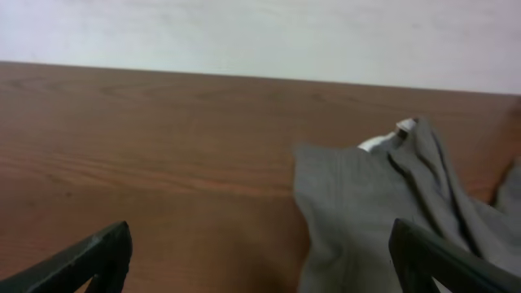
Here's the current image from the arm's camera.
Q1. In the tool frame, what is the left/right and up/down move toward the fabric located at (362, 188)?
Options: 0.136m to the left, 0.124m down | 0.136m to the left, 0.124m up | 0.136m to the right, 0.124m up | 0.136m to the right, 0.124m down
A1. 0.136m to the right, 0.124m down

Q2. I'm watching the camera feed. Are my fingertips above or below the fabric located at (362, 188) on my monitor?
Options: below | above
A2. below

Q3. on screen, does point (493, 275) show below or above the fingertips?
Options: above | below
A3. below

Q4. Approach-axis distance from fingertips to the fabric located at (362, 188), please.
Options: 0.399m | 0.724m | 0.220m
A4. 0.220m

